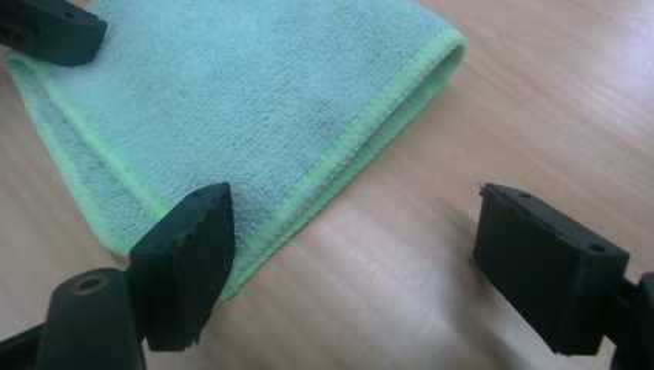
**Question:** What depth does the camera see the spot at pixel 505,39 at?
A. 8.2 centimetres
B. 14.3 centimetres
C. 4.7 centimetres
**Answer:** B

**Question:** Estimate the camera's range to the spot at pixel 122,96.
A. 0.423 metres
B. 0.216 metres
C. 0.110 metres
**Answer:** C

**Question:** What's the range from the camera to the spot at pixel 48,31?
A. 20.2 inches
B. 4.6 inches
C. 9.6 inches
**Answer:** B

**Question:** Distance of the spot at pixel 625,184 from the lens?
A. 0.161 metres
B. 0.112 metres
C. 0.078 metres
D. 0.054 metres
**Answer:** B

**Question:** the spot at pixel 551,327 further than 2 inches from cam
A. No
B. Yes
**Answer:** B

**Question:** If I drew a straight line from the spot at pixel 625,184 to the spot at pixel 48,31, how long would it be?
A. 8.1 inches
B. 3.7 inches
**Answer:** A

